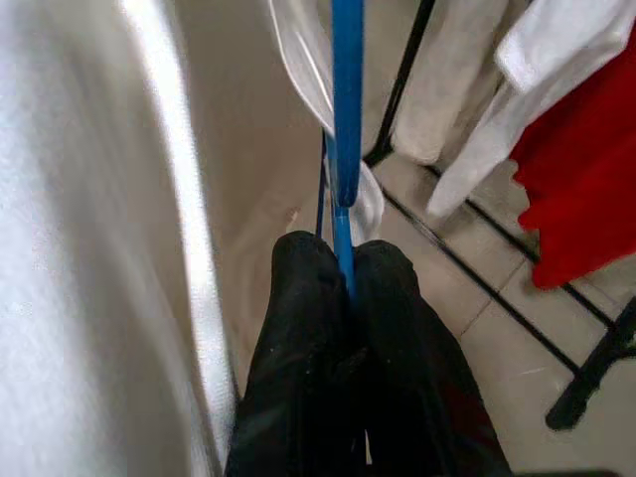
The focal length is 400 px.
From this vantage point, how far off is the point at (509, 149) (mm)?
around 528 millimetres
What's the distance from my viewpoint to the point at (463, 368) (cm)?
around 6.4 centimetres
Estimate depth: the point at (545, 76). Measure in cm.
around 39.0 centimetres
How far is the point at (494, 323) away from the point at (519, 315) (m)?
around 0.063 metres
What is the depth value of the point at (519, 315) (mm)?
around 820 millimetres
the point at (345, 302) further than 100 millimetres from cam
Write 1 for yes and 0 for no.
0
